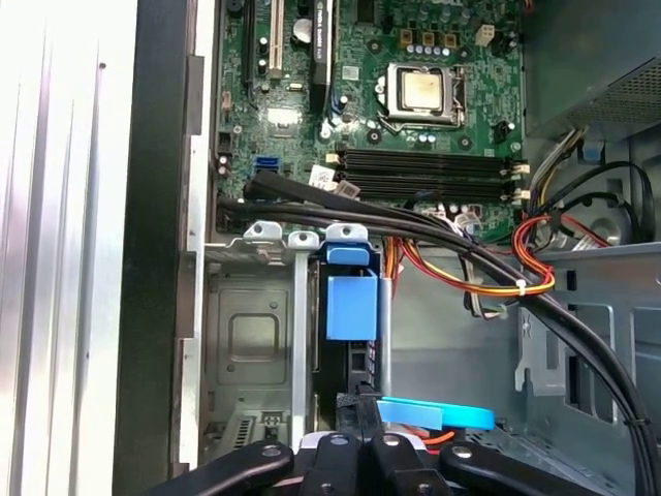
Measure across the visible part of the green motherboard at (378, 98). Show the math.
Real span ≈ 24.6 cm
Edges: (217, 98), (521, 98)
Apparent span = 521 − 217 = 304 px
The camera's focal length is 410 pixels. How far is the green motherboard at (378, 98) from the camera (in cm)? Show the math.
Depth = focal length × real span ÷ apparent span = 410 × 24.6 ÷ 304 = 33.2 cm
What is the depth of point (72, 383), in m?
0.297
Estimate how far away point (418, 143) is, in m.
0.322
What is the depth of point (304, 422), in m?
0.164
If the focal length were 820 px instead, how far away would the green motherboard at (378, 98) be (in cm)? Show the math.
Depth = focal length × real span ÷ apparent span = 820 × 24.6 ÷ 304 = 66.4 cm
